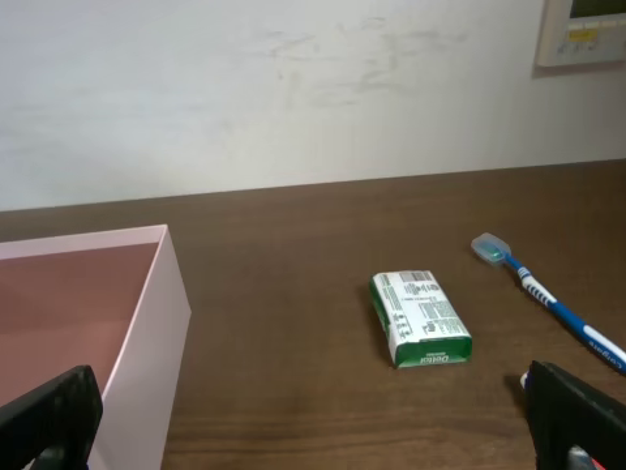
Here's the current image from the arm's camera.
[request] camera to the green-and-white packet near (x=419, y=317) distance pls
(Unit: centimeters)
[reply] 32 cm
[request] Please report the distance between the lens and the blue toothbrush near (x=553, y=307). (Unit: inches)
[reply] 14 in
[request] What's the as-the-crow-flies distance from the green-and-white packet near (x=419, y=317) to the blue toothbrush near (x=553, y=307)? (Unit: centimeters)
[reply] 12 cm
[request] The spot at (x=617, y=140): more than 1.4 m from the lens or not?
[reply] No
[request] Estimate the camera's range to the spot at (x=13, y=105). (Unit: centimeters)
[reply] 55 cm
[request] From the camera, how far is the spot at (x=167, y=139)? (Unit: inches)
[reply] 23 in
